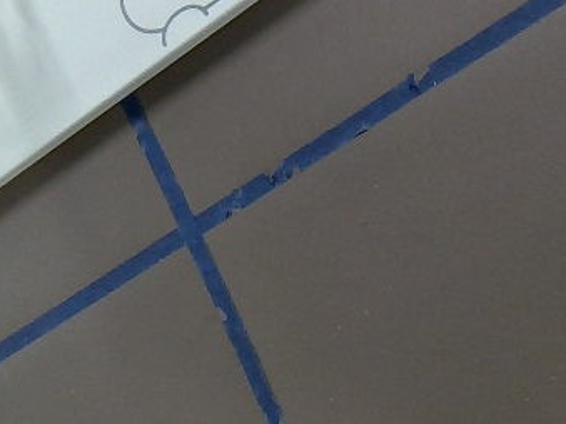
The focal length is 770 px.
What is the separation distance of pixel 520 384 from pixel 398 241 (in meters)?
0.081

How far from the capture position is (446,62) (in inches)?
13.32

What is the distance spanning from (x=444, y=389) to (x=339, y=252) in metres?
0.078

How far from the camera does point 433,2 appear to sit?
1.129ft

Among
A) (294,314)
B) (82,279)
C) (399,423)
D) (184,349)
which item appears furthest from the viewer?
(82,279)

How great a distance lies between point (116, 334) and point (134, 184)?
77mm

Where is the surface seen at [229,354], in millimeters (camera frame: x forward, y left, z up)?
(369, 25, -68)

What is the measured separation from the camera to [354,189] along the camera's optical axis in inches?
13.80

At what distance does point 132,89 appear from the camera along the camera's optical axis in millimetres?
399

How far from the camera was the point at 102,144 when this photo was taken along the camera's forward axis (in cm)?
41.4

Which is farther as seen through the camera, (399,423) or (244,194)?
(244,194)

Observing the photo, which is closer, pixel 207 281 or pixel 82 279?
pixel 207 281

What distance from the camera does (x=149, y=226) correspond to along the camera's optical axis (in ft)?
1.302

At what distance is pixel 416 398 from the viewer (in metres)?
0.327

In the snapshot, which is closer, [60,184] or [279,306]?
[279,306]

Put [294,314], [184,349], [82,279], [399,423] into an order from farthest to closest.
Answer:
[82,279], [184,349], [294,314], [399,423]

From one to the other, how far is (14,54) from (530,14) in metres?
0.275

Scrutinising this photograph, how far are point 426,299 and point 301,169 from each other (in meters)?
0.085

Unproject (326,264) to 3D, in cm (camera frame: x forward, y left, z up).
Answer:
(35.3, -2.0, -2.4)

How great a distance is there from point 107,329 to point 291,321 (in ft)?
0.338

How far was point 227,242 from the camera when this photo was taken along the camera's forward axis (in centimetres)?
37.6

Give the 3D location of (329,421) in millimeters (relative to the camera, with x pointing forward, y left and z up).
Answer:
(343, -21, -95)

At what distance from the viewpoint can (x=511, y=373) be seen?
311 mm
